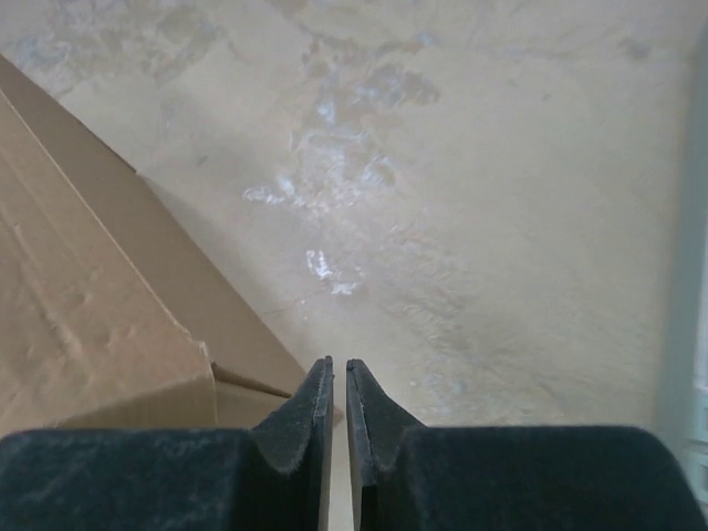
the spot at pixel (283,185) z distance from camera: 37 centimeters
farther item, the spot at pixel (135,353) vs the spot at pixel (644,343): the spot at pixel (644,343)
camera depth of the spot at pixel (177,30): 45 centimeters
3D dist the spot at pixel (644,343) to the spot at pixel (283,185): 26 centimeters
